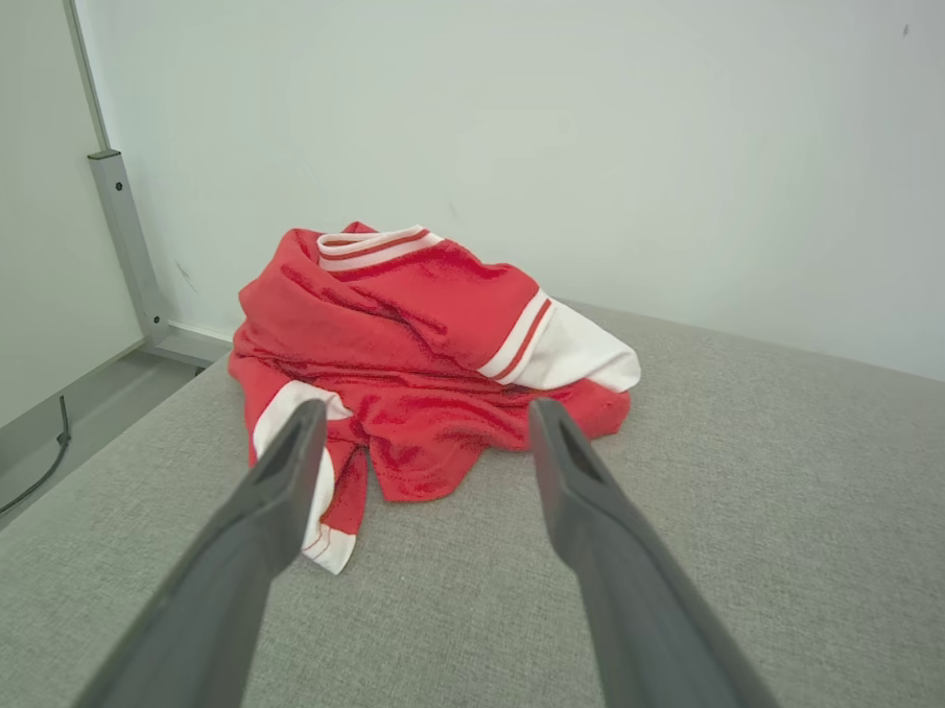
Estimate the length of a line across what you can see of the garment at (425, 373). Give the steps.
Physical span ≈ 15.2 cm
Edges: (350, 226), (472, 465)
Span in pixels = √((472 − 350)² + (465 − 226)²) = 268 px
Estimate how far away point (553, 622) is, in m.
0.200
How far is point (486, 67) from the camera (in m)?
0.526
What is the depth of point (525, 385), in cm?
27.0
